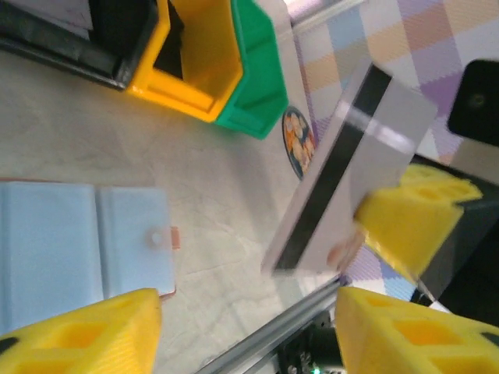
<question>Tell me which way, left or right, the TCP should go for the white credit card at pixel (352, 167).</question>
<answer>right</answer>
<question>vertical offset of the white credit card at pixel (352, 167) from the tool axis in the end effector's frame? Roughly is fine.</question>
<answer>up: 1 inch</answer>
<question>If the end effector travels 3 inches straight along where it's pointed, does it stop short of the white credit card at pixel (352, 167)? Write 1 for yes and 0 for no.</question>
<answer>0</answer>
